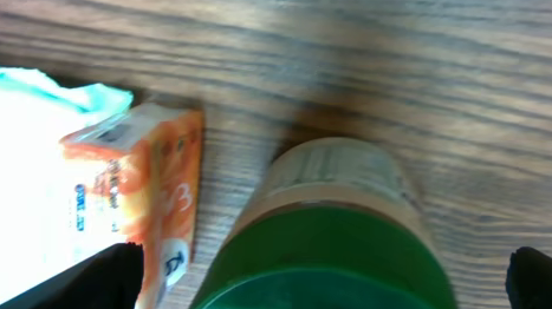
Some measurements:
Prompt: Identify whether the small orange packet near <131, 156> is left or right of the gripper in the image.
Response: Left

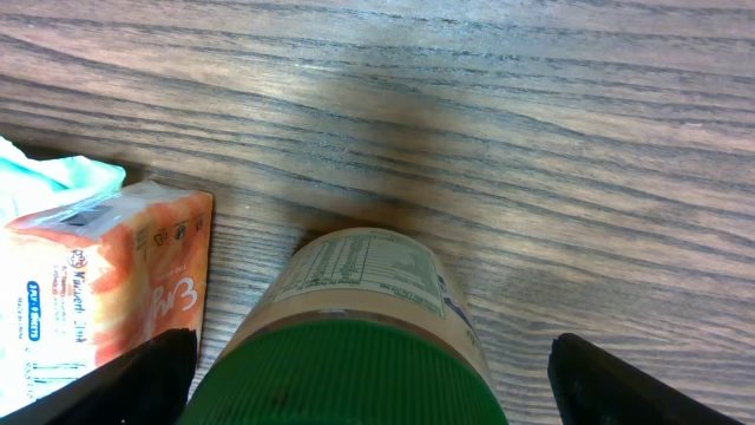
Prompt: Identify whether the small orange packet near <103, 255> is left or right of the gripper in the image.
Response: Left

